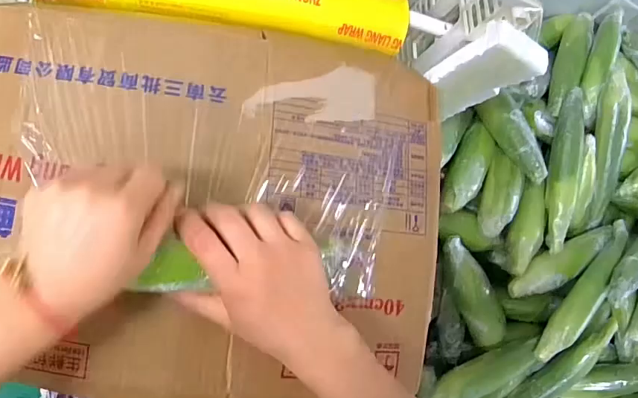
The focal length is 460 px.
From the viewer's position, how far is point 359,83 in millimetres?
450

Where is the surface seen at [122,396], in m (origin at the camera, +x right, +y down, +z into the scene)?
(-0.149, 0.165, 0.326)

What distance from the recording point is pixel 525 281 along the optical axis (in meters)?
0.626

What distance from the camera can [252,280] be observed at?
31.0 cm

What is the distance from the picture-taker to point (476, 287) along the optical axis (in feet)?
2.023

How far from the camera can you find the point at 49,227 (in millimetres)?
233

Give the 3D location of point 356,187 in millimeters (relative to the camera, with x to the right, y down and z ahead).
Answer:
(36, -10, 432)

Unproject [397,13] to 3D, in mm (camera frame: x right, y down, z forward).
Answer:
(99, -203, 486)

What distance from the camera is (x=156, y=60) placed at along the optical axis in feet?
1.254

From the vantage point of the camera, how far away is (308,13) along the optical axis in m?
0.456

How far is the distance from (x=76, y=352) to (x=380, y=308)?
0.883ft

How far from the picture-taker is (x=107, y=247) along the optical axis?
240mm

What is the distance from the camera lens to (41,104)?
0.334 m
